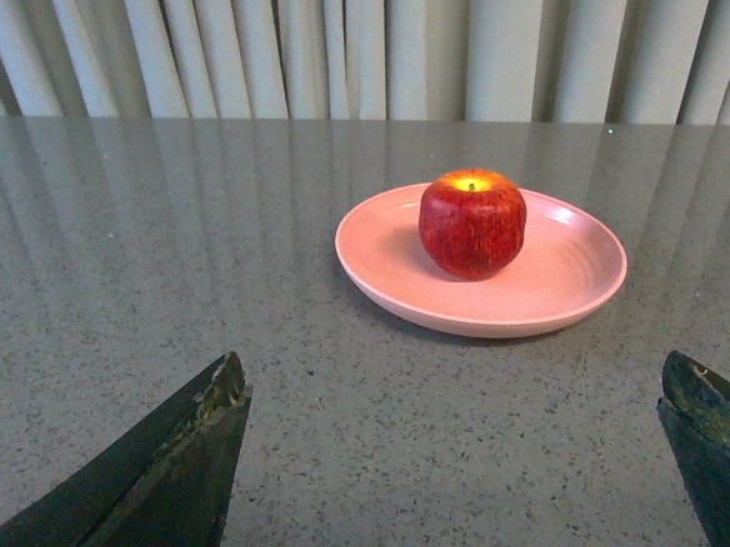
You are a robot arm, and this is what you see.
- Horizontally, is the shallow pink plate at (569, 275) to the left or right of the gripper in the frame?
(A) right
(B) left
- A
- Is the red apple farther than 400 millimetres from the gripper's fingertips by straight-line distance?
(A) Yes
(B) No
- B
